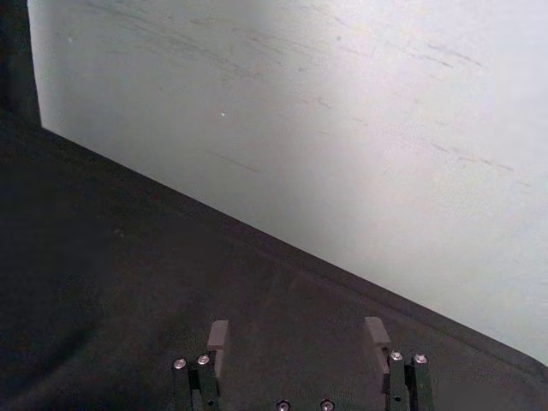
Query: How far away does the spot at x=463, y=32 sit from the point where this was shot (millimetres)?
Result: approx. 528 millimetres
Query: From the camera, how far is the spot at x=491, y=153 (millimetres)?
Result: approx. 576 millimetres
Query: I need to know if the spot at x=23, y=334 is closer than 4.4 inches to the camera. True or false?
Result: false
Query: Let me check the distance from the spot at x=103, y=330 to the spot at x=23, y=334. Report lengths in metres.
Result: approx. 0.051 metres
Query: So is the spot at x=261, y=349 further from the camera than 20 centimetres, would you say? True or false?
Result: true
